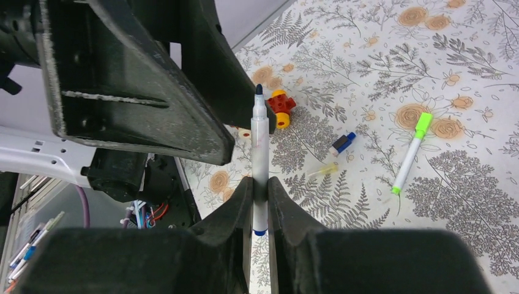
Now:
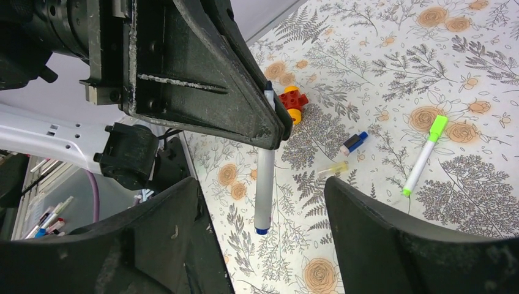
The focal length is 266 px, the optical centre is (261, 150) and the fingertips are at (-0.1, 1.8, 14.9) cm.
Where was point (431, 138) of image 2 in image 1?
[417, 135]
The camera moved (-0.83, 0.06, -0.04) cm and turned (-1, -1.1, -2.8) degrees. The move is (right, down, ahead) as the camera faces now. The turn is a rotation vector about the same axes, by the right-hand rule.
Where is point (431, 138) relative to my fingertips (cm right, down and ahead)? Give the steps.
In image 1: (417, 135)
Lens distortion: small
With the camera's turn undone = (417, 135) rotated by (1, 1.1, 2.8) degrees = (425, 138)
Shift in x = 425 - 431 = -6 px, too small to triangulate
Depth by eye ≈ 31.4 cm
Right of the camera ≈ 20.3 cm
Down from the camera ≈ -1.4 cm
From the fingertips = (right, down, depth) - fingertips = (20.3, -1.4, 31.4) - (-0.1, 1.8, 14.9) = (20.4, -3.2, 16.5) cm
Between the fingers? no
